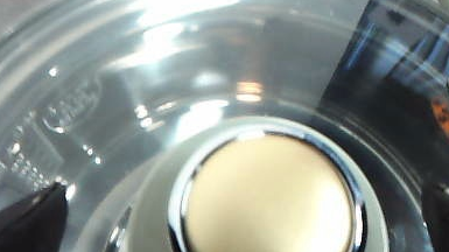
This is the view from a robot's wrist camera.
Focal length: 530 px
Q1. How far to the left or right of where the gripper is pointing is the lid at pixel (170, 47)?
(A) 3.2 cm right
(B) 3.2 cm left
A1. (B)

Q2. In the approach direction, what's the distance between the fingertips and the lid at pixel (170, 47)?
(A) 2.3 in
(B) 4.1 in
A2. (B)

